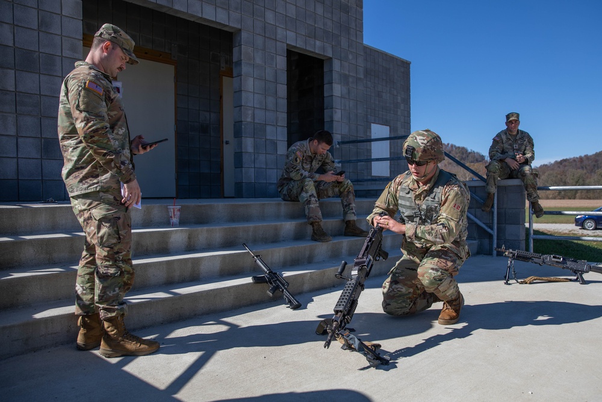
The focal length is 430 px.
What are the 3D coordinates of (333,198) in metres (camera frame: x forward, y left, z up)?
(6.53, -0.50, 0.04)

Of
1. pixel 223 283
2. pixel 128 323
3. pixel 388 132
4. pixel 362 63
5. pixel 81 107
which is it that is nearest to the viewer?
pixel 81 107

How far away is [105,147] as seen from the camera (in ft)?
8.01

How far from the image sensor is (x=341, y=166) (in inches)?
295

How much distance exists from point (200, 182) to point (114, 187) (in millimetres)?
4842

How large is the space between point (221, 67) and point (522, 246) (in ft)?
18.3

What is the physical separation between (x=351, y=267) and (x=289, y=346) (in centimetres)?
180

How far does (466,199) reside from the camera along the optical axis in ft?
10.1

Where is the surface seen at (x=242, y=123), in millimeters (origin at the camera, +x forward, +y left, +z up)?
(5984, 812, 1085)

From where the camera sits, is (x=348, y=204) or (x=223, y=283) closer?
(x=223, y=283)

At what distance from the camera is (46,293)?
2859 mm

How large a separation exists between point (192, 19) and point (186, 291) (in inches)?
151

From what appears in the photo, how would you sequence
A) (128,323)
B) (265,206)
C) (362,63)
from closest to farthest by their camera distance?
(128,323) < (265,206) < (362,63)

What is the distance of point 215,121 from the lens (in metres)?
7.45

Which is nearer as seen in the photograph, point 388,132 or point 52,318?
point 52,318

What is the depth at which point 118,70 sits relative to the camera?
9.08 ft

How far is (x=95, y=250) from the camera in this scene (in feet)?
8.45

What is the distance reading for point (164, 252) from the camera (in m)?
3.71

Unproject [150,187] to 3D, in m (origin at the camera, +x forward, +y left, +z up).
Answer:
(6.84, 2.41, 0.21)

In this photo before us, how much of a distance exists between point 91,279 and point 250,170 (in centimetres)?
371

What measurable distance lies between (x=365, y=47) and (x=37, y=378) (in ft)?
39.7

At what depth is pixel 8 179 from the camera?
407 centimetres

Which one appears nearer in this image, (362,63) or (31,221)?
(31,221)
